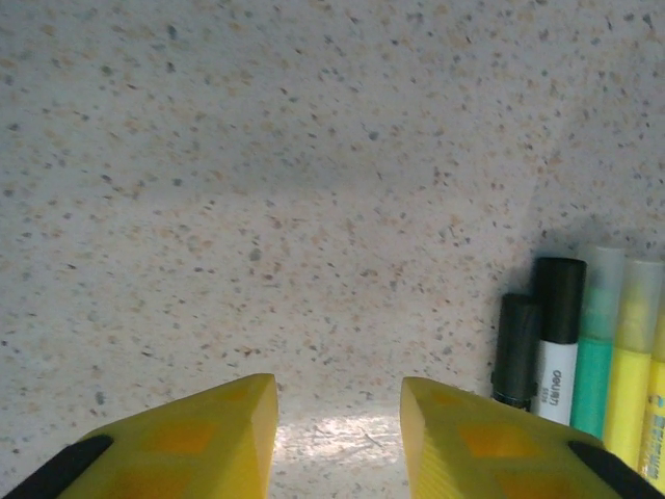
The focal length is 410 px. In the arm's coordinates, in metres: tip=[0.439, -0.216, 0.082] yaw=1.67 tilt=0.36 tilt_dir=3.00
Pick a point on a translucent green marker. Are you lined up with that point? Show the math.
Translucent green marker: at (604, 262)
Spot straight below the gripper: (324, 315)
Error right in the image ~ 0.104 m
Error up in the image ~ 0.022 m
Image right, in the arm's axes = (cos(yaw), sin(yaw)) = (cos(1.67), sin(1.67)) = (-0.099, 0.995)
Image up, in the arm's axes = (-sin(yaw), cos(yaw)) = (-0.995, -0.099)
Move = error right * image right + error up * image up = 0.104 * (-0.099, 0.995) + 0.022 * (-0.995, -0.099) = (-0.032, 0.101) m
Goal = tip + move = (0.439, -0.216) + (-0.032, 0.101) = (0.407, -0.115) m
Length of the move = sqrt((-0.032)**2 + 0.101**2) = 0.106 m
Lined up (within 0.02 m)? 0.106 >= 0.02, so no
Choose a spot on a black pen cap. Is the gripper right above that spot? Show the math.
Black pen cap: at (559, 276)
Spot straight below the gripper: (324, 315)
Error right in the image ~ 0.086 m
Error up in the image ~ 0.018 m
Image right, in the arm's axes = (cos(yaw), sin(yaw)) = (cos(1.67), sin(1.67)) = (-0.099, 0.995)
Image up, in the arm's axes = (-sin(yaw), cos(yaw)) = (-0.995, -0.099)
Move = error right * image right + error up * image up = 0.086 * (-0.099, 0.995) + 0.018 * (-0.995, -0.099) = (-0.026, 0.084) m
Goal = tip + move = (0.439, -0.216) + (-0.026, 0.084) = (0.413, -0.132) m
Length of the move = sqrt((-0.026)**2 + 0.084**2) = 0.088 m
Lined up (within 0.02 m)? 0.088 >= 0.02, so no
